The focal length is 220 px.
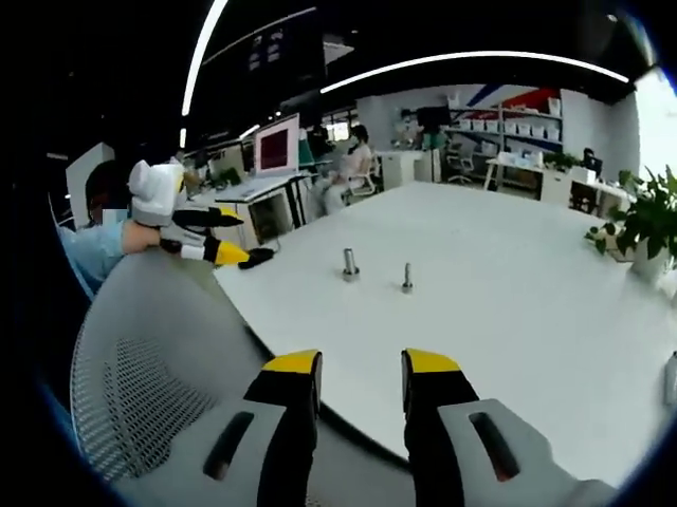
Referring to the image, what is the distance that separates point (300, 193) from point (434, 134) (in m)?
2.96

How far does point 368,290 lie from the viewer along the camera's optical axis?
426 millimetres

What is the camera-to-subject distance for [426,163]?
3.77 meters

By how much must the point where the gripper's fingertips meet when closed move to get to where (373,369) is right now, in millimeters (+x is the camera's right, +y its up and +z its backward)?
(16, -106, -142)

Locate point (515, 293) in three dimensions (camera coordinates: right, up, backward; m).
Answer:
(0.315, -0.083, -0.344)

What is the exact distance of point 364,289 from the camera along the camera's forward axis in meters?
0.43

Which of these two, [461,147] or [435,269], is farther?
[461,147]

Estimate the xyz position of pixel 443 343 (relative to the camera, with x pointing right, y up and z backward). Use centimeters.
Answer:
(13.2, -13.7, -28.7)

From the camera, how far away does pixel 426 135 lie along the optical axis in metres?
3.60

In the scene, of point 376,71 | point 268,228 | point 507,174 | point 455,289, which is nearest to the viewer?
point 455,289

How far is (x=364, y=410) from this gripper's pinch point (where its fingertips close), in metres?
0.16

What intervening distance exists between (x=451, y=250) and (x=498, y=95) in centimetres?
591.0

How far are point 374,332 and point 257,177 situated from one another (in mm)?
922

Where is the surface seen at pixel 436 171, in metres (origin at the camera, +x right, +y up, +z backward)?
(1.601, 1.537, -3.928)

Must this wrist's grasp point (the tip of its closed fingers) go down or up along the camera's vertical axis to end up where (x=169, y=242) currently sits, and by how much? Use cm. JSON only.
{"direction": "up", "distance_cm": 6.6}

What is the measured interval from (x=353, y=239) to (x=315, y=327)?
34.1 cm

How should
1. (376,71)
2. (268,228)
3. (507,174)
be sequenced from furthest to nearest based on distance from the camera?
(507,174), (376,71), (268,228)

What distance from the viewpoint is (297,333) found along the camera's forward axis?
0.34 m

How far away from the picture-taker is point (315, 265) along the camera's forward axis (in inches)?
21.09

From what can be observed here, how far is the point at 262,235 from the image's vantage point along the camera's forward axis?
2.35m

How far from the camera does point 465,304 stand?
0.35 m

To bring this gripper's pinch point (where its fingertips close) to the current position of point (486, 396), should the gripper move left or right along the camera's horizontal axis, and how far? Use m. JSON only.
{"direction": "right", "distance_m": 0.152}

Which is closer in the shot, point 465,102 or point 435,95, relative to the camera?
point 465,102

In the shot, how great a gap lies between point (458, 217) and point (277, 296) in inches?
24.98

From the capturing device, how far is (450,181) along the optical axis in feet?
14.95

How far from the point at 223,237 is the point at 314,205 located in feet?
3.38

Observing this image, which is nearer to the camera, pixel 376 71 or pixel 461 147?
pixel 376 71
